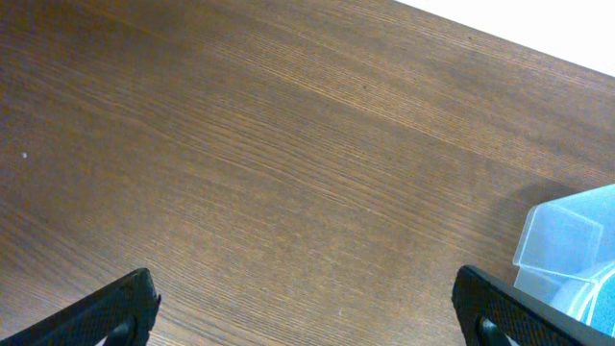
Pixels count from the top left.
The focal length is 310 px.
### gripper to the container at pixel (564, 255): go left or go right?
right

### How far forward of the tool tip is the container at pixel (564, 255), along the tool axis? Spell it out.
seventeen centimetres

